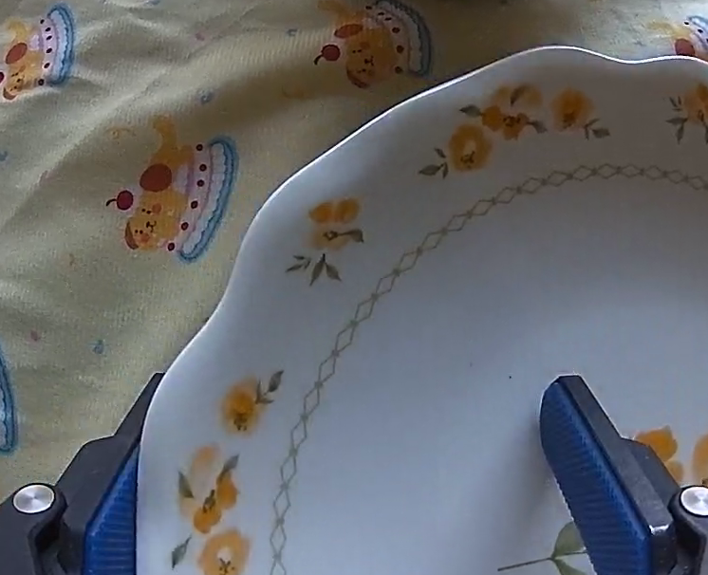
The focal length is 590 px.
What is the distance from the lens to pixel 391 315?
0.392ft

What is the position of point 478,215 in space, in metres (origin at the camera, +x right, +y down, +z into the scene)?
(0.027, -0.015, 0.125)

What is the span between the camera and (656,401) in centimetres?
12.9

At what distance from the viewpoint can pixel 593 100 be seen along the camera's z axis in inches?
4.88

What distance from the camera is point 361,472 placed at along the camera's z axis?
0.12m

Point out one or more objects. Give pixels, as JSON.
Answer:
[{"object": "yellow tablecloth", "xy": [58, 21]}]

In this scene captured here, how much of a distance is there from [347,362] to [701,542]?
73 mm

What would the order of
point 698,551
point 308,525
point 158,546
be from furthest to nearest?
point 308,525, point 158,546, point 698,551

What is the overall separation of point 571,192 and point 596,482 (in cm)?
7.0

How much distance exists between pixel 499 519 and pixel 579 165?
8.5 centimetres

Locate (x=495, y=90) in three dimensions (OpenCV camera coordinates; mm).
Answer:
(30, -42, 117)

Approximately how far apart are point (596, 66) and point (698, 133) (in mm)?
36

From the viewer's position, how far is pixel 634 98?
0.411 feet

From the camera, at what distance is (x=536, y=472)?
0.13m

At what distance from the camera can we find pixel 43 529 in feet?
0.24

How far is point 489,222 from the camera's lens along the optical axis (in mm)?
126

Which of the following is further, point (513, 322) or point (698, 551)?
point (513, 322)

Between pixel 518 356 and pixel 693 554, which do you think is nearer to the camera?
pixel 693 554
